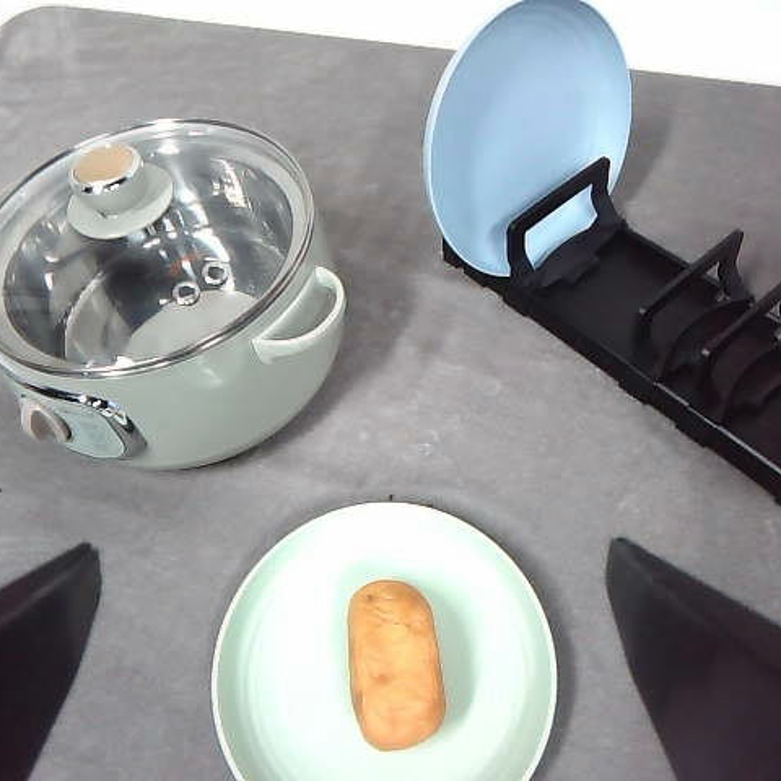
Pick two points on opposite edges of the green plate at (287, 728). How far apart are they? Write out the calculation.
Real size ~ 19.8 cm
Edge pixels: (218, 641), (552, 641)
Size in pixels = 552 - 218 = 334 px
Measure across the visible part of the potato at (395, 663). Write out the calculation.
Real size ~ 4.9 cm
Edge pixels: (350, 669), (439, 659)
Size in pixels = sqrt((439 - 350)**2 + (669 - 659)**2) = 90 px
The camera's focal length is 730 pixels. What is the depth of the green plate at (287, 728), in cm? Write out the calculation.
Depth = focal length * real size / size in pixels = 730 * 19.8 / 334 = 43.3 cm
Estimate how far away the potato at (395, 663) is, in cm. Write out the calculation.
Depth = focal length * real size / size in pixels = 730 * 4.9 / 90 = 39.7 cm
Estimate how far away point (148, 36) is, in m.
0.923
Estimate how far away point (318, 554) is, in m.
0.482
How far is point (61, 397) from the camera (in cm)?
46.3
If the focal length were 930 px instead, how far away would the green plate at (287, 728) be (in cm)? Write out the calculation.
Depth = focal length * real size / size in pixels = 930 * 19.8 / 334 = 55.1 cm
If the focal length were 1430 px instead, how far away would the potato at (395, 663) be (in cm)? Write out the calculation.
Depth = focal length * real size / size in pixels = 1430 * 4.9 / 90 = 77.9 cm
